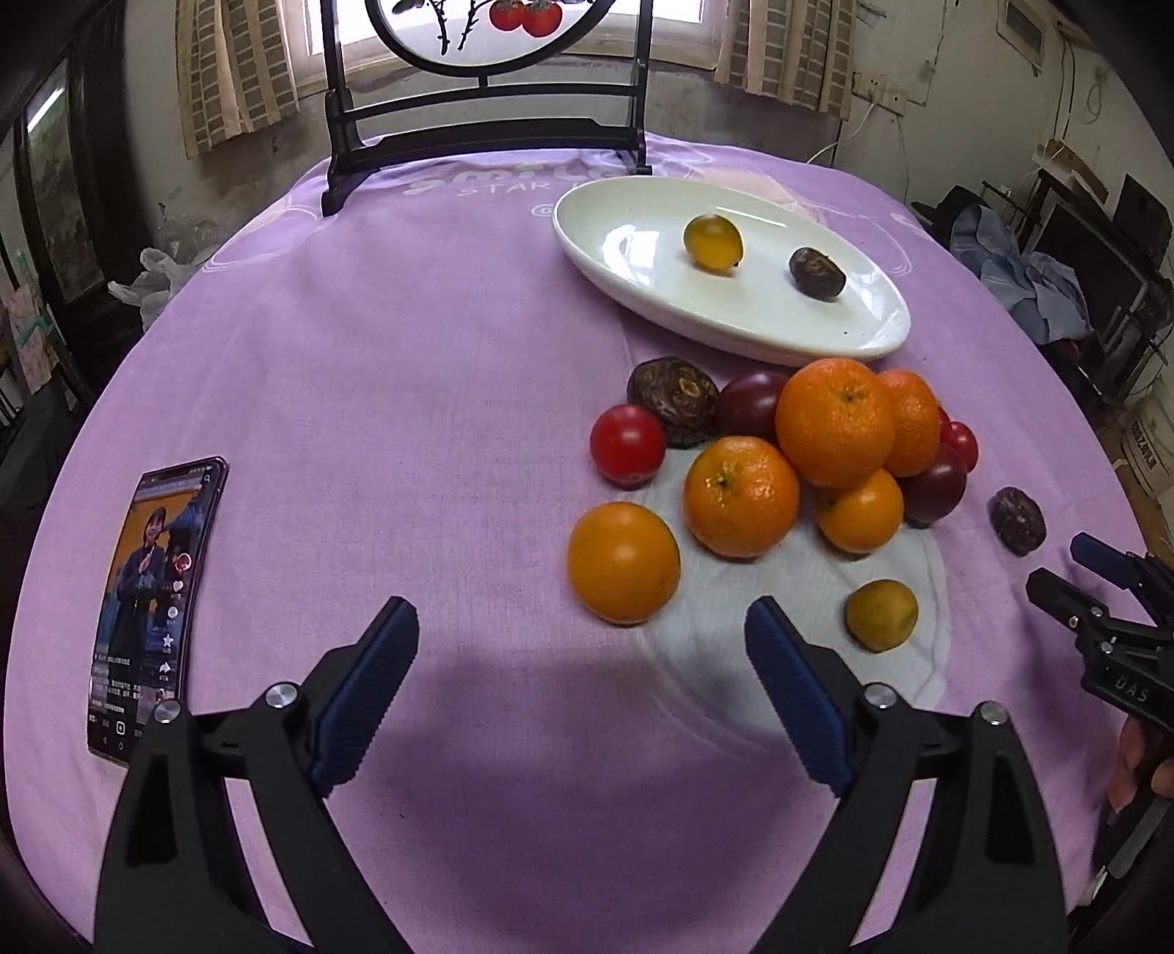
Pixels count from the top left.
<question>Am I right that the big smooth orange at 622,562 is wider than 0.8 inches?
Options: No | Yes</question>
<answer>Yes</answer>
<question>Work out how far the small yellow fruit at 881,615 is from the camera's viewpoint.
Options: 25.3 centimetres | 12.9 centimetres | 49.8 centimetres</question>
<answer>12.9 centimetres</answer>
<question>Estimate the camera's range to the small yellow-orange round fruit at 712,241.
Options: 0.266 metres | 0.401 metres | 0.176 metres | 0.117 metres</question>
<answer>0.266 metres</answer>
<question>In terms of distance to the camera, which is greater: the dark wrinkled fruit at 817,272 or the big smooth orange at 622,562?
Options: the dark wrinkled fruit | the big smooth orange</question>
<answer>the dark wrinkled fruit</answer>
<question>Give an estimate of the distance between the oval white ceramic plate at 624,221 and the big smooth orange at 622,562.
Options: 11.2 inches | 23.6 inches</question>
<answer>11.2 inches</answer>
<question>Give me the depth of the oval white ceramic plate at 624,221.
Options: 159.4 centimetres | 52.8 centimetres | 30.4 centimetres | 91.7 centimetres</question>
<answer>30.4 centimetres</answer>
